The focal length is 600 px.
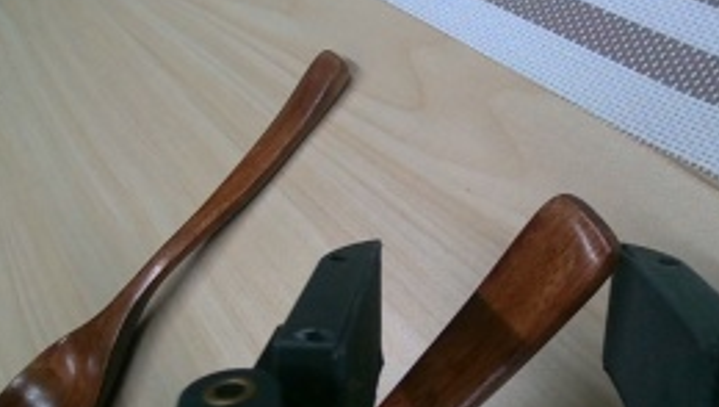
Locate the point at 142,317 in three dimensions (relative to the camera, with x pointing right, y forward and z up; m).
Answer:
(-0.073, 0.213, -0.039)

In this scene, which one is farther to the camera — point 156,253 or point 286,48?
point 286,48

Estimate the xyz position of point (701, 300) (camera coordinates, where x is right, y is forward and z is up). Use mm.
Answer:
(44, 72, -12)

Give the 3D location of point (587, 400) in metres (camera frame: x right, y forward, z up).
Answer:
(0.049, 0.121, -0.042)

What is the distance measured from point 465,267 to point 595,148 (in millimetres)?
43

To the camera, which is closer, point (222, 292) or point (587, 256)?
point (587, 256)

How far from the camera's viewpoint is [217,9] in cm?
26.1

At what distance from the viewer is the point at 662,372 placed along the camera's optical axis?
0.242ft

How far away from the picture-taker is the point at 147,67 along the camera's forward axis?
27.4 centimetres

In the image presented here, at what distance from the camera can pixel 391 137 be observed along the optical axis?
0.181 meters

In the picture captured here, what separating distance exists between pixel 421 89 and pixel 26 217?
197 mm

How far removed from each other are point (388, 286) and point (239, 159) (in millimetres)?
83

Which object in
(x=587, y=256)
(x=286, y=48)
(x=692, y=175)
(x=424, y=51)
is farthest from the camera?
(x=286, y=48)

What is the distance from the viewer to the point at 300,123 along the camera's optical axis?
0.651 ft

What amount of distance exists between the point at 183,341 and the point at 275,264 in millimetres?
41

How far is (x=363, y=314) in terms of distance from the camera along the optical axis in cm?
8.3

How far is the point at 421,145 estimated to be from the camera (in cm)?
17.3

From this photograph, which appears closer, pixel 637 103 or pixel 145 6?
pixel 637 103

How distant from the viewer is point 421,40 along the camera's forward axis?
0.189 metres

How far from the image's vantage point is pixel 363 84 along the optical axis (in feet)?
0.643

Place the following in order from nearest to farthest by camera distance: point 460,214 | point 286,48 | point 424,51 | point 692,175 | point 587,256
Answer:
point 587,256 → point 692,175 → point 460,214 → point 424,51 → point 286,48

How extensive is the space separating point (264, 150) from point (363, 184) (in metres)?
0.040

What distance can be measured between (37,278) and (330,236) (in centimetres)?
14.6
